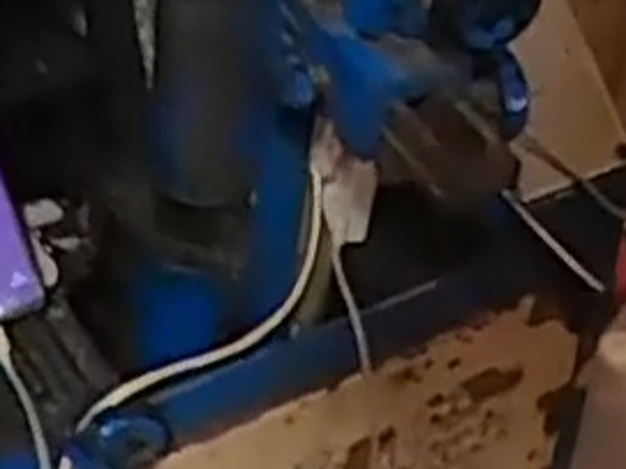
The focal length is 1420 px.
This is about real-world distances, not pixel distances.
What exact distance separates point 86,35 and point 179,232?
168 millimetres

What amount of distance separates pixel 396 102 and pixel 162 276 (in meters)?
0.333

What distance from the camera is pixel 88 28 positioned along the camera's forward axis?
1.044m

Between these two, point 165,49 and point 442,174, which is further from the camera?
point 165,49

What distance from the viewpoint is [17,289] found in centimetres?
93.2

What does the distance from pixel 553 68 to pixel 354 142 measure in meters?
0.381

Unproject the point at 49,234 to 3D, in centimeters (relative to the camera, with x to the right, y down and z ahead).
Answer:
(-17.8, -0.1, 97.9)

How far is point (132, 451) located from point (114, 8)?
1.105 ft

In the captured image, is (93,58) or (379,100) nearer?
(379,100)

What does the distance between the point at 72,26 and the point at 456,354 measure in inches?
14.76

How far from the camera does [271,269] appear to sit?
3.112 feet

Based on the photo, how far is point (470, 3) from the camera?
638 millimetres

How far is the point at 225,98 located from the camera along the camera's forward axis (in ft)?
2.952

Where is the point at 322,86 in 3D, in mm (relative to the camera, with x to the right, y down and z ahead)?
(5, -73, 699)

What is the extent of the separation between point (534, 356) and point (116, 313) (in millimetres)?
335

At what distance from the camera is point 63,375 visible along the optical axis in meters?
0.916

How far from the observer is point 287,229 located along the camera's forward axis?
928 millimetres

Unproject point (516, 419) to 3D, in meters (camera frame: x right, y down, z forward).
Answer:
(0.166, 0.150, 1.166)

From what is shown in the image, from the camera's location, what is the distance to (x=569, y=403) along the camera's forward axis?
50.89 inches

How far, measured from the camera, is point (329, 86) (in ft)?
2.303

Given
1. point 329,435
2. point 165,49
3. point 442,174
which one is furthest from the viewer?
point 329,435

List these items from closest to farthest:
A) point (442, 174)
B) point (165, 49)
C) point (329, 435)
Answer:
point (442, 174)
point (165, 49)
point (329, 435)
